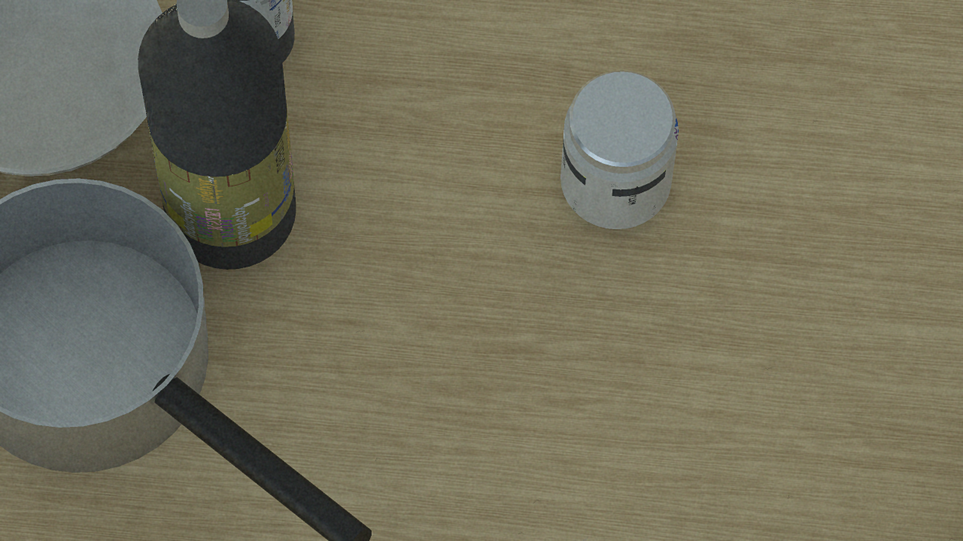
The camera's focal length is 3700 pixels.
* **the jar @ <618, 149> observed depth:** 238 cm
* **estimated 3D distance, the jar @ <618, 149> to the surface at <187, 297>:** 31 cm
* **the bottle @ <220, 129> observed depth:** 225 cm
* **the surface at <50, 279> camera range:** 245 cm
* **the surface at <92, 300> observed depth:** 245 cm
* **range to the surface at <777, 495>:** 240 cm
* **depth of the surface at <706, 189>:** 248 cm
